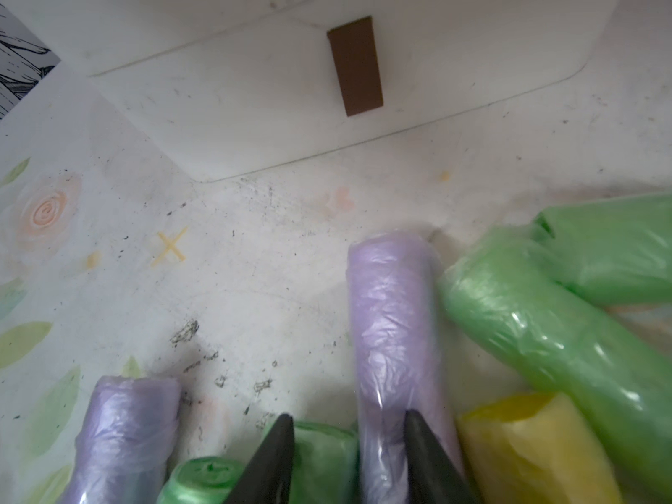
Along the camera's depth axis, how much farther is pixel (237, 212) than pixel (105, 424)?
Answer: 6.8 centimeters
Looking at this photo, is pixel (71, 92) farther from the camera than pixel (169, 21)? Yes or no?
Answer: yes
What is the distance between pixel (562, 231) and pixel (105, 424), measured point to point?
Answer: 18.9 centimeters
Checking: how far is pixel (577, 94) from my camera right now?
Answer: 15.1 centimeters
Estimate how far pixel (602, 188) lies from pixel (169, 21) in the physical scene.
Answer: 20.1 centimeters
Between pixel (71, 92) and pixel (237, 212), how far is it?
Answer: 27.2 centimeters
